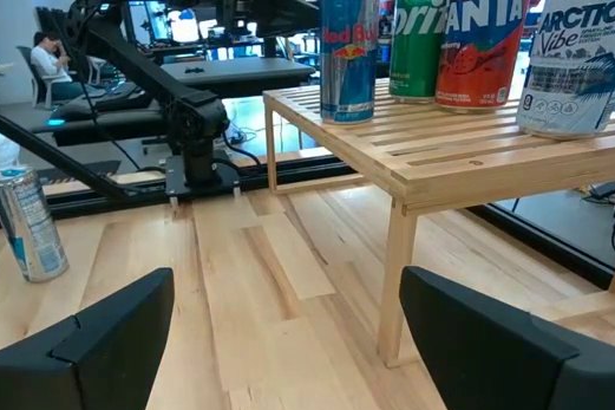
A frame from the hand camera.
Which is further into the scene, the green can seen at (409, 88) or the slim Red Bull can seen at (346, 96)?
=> The green can
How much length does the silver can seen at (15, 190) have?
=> 136 mm
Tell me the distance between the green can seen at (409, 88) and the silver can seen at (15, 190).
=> 444 mm
